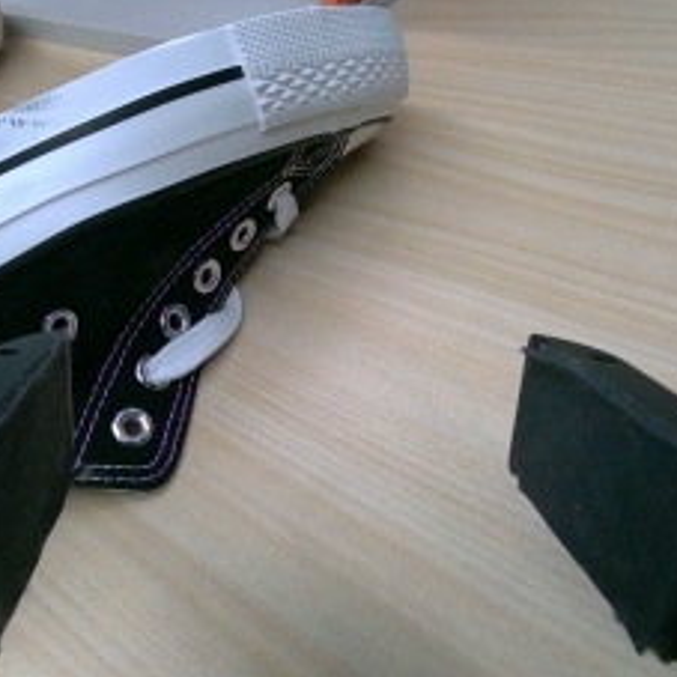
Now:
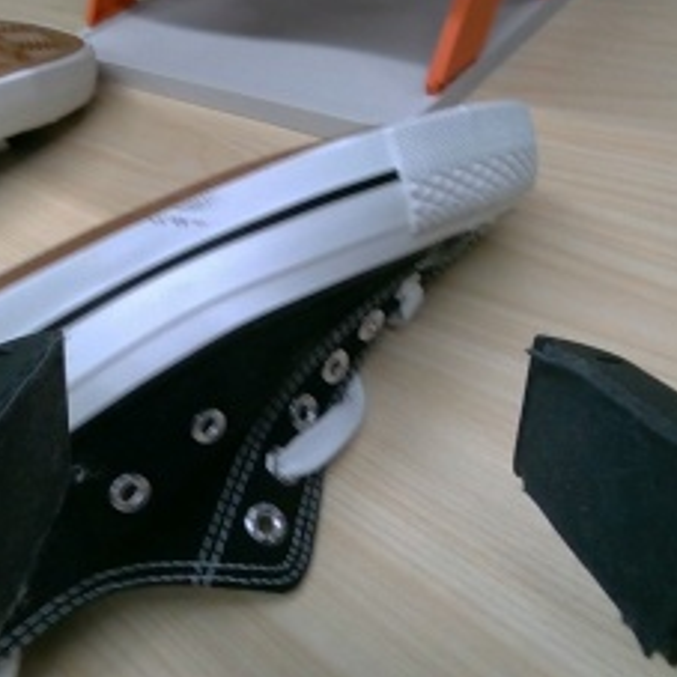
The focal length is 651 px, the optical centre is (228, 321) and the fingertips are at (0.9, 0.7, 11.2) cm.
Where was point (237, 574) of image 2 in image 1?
[101, 473]
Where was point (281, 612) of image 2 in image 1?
[148, 509]
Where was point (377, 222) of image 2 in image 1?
[222, 119]
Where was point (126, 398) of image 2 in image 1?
out of view
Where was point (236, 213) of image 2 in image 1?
[76, 112]
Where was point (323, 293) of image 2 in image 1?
[171, 190]
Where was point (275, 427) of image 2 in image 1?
[144, 335]
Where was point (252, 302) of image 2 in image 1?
[94, 199]
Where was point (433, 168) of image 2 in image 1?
[280, 65]
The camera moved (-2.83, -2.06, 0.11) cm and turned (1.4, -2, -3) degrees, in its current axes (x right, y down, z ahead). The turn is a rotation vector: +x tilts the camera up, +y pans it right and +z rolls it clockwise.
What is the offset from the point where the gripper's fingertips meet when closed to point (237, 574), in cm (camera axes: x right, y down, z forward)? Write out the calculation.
Match in image 1: (101, 473)
Lens distortion: small
With the camera's turn undone = (101, 473) rotated by (-1.4, 2, 3) degrees = (116, 483)
Shift in x = 116 - 237 = -121 px
Pixels from centre = 116 - 228 = -112 px
Depth = (focal length * move right - pixels from centre * move ahead) / shift = (651 * (-2.83) - (-112) * 0.11) / (-121) = (-1842.33 - (-12.32)) / (-121) = -1830.01 / (-121) = 15.1 cm
Right of the camera = (x - centre x) * depth / focal length = (237 - 228) * 15.1 / 651 = 0.2 cm
Down from the camera = (y - centre y) * depth / focal length = (574 - 321) * 15.1 / 651 = 5.9 cm
From the fingertips = (right, down, depth) - fingertips = (0.2, 5.9, 15.1) - (0.9, 0.7, 11.2) = (-0.7, 5.2, 3.9) cm
Between the fingers? no
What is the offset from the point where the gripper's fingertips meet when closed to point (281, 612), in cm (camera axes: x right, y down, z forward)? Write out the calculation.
Match in image 1: (148, 509)
Lens distortion: small
With the camera's turn undone = (148, 509) rotated by (-1.4, 2, 3) degrees = (160, 522)
Shift in x = 160 - 281 = -121 px
Pixels from centre = 160 - 228 = -68 px
Depth = (focal length * move right - pixels from centre * move ahead) / shift = (651 * (-2.83) - (-68) * 0.11) / (-121) = (-1842.33 - (-7.48)) / (-121) = -1834.85 / (-121) = 15.2 cm
Right of the camera = (x - centre x) * depth / focal length = (281 - 228) * 15.2 / 651 = 1.2 cm
Down from the camera = (y - centre y) * depth / focal length = (612 - 321) * 15.2 / 651 = 6.8 cm
From the fingertips = (right, down, depth) - fingertips = (1.2, 6.8, 15.2) - (0.9, 0.7, 11.2) = (0.3, 6.1, 4.0) cm
Between the fingers? no
